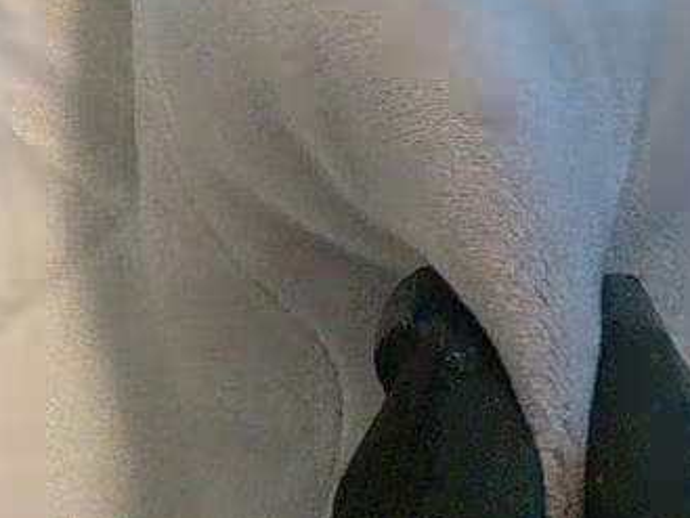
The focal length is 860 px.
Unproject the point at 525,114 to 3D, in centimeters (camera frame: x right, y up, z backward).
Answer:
(1.6, 1.3, -7.4)

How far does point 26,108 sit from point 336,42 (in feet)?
0.587

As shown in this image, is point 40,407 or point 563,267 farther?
point 40,407

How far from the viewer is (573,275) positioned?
0.070 meters

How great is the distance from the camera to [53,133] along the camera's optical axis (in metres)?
0.242

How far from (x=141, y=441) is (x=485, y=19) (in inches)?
5.78

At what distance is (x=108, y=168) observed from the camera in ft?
0.793

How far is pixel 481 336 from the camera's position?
0.070 meters

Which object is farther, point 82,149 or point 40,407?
point 82,149

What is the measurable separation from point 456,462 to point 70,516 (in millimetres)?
148

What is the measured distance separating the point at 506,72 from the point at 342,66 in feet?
0.054

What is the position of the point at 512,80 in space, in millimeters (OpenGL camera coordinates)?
(15, 16, -76)

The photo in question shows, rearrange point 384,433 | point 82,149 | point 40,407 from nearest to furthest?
point 384,433 → point 40,407 → point 82,149

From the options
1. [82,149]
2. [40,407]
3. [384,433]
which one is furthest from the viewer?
[82,149]

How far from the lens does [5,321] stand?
0.678 feet

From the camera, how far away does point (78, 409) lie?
0.659 ft

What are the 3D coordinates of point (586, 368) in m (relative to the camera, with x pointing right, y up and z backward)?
(0.019, -0.009, -0.067)

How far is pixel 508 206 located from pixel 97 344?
0.158 meters

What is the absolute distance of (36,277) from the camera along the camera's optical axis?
21.5 centimetres

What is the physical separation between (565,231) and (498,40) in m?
0.020

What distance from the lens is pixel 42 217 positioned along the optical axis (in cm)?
22.6

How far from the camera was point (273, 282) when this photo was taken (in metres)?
0.159
